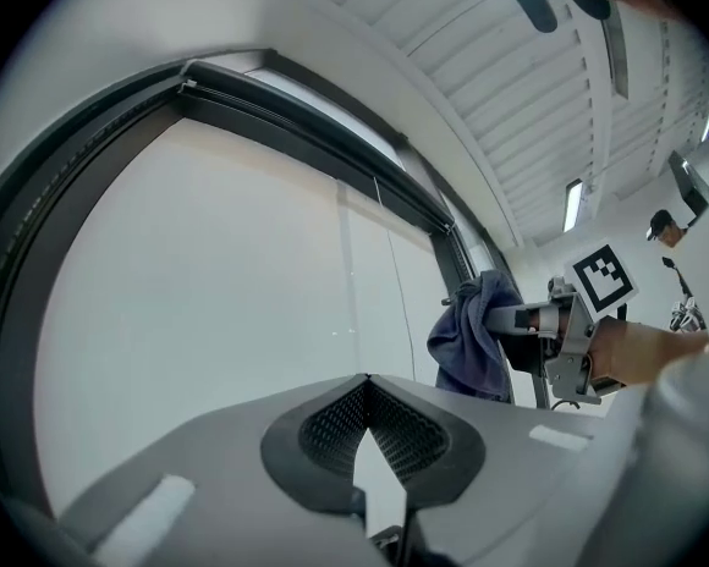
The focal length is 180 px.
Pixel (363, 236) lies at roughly 0.40 metres from the camera.
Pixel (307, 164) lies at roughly 0.38 metres from the camera.
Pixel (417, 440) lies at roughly 0.06 metres from the camera.
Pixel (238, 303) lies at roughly 0.20 metres from the camera.
